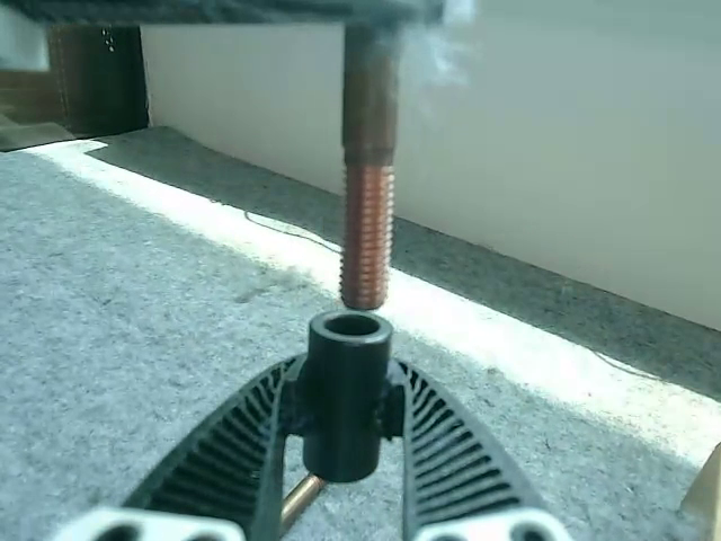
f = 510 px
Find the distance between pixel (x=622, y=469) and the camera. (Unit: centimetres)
28.3 cm
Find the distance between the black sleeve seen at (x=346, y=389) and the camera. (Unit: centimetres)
11.1 cm
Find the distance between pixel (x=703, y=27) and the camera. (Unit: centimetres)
35.3 cm
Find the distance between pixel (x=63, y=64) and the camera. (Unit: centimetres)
67.3 cm
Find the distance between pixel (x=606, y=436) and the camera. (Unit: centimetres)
30.4 cm
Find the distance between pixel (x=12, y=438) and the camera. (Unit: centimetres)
25.7 cm
